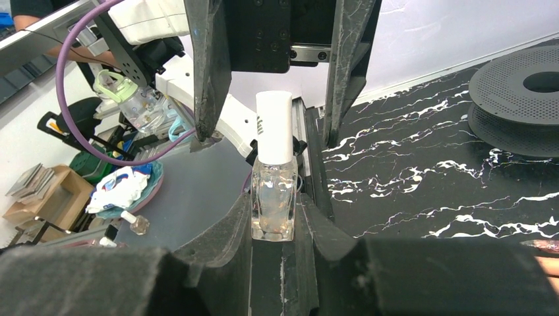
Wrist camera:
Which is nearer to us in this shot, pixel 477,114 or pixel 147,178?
Pixel 477,114.
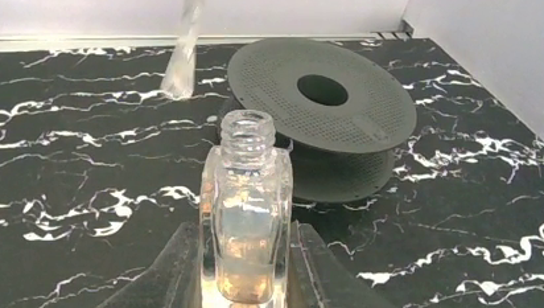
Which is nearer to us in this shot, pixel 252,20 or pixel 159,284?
Pixel 159,284.
